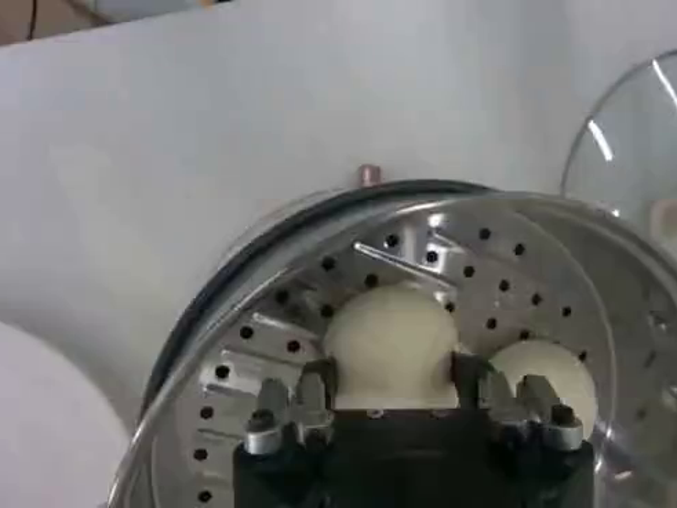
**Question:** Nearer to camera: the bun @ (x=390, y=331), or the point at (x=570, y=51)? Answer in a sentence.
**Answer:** Comparing the bun @ (x=390, y=331) with the point at (x=570, y=51), the nearer to the camera is the bun @ (x=390, y=331).

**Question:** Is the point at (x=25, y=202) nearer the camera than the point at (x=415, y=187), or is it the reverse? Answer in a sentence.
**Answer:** In the depth comparison of the point at (x=25, y=202) and the point at (x=415, y=187), the closer one is the point at (x=415, y=187).

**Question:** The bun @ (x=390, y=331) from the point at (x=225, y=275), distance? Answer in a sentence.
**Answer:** The bun @ (x=390, y=331) and the point at (x=225, y=275) sit about 78 millimetres from each other.

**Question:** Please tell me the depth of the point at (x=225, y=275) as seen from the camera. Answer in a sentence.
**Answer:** Judging by eye, the point at (x=225, y=275) is 203 millimetres from the camera.

